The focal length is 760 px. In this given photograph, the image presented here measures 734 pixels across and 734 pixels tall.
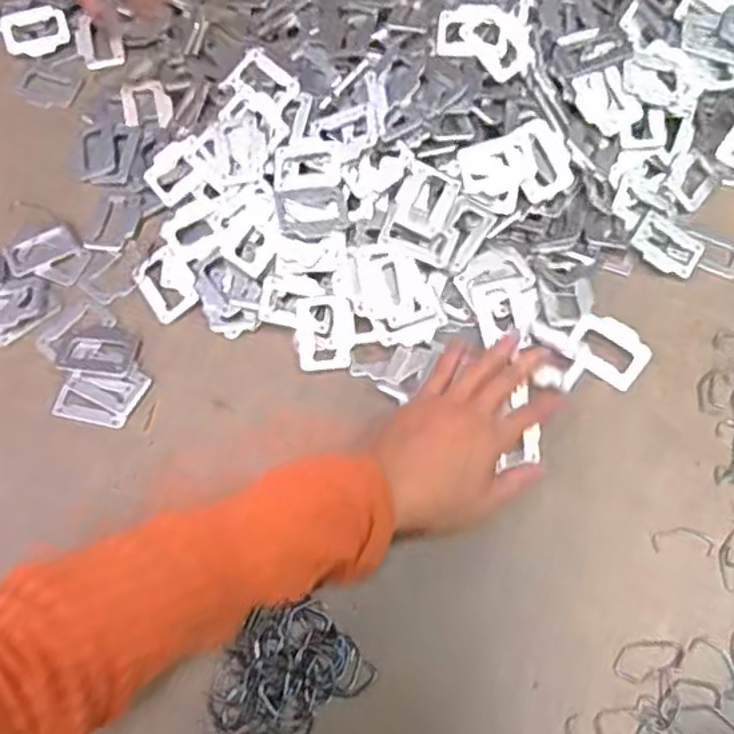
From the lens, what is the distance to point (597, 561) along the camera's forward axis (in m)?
0.464

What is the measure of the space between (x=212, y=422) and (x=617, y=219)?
1.063 feet

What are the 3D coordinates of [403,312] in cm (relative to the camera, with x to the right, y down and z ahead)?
(2.5, -3.7, 51.3)

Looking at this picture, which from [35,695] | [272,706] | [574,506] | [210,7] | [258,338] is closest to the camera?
[35,695]

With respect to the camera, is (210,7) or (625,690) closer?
(625,690)

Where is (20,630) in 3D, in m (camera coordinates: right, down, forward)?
(-0.147, 0.112, 0.322)

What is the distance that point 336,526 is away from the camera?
40.0 cm

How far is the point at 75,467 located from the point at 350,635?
20.9 centimetres

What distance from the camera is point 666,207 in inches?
22.28

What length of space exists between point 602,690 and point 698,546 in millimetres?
107

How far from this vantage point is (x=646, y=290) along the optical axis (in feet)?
1.773

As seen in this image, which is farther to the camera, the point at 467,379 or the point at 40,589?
the point at 467,379

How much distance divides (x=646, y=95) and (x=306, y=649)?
0.455 metres

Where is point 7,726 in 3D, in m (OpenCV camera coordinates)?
(-0.143, 0.143, 0.300)

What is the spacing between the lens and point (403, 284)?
515 mm

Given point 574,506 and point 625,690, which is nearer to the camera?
point 625,690

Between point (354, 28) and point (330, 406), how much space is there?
0.306m

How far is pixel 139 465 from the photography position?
1.617 ft

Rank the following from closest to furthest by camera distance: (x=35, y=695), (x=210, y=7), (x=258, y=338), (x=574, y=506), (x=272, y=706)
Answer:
(x=35, y=695)
(x=272, y=706)
(x=574, y=506)
(x=258, y=338)
(x=210, y=7)

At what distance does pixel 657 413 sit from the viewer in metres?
0.506

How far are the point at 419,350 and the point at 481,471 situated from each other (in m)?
0.102

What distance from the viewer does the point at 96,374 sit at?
51.6 centimetres

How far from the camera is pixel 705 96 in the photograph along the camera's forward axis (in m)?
0.586
